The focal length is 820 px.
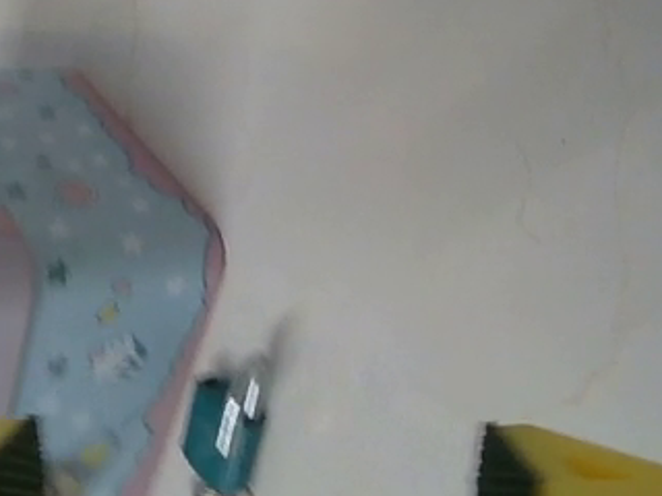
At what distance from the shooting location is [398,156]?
183 millimetres

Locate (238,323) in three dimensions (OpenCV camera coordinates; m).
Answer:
(-0.026, 0.021, 0.230)

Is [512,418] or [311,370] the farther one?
[311,370]

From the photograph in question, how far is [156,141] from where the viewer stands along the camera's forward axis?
0.844 ft

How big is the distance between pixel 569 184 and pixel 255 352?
10.6cm

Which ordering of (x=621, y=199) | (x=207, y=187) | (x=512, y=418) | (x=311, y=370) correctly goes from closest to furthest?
(x=621, y=199), (x=512, y=418), (x=311, y=370), (x=207, y=187)

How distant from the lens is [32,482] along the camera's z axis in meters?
0.095

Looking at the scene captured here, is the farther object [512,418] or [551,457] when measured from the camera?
[512,418]

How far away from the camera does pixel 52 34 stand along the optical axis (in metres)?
0.311

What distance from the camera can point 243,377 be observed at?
228mm

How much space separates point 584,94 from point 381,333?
2.85 inches

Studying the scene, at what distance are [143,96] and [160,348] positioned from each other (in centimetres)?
8.6

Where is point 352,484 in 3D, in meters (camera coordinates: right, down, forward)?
(0.005, 0.057, 0.204)

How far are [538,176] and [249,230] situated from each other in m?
0.091

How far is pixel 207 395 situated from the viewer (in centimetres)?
22.6

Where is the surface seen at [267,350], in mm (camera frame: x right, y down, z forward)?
(-18, 27, 223)

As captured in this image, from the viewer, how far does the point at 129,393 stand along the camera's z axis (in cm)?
23.2

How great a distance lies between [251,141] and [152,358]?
6.8 cm

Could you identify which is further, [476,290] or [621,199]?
[476,290]

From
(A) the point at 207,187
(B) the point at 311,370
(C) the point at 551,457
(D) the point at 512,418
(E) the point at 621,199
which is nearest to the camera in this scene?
(C) the point at 551,457

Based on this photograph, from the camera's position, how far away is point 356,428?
201 millimetres

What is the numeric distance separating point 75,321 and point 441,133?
4.06 inches

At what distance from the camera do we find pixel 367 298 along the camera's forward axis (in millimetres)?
194
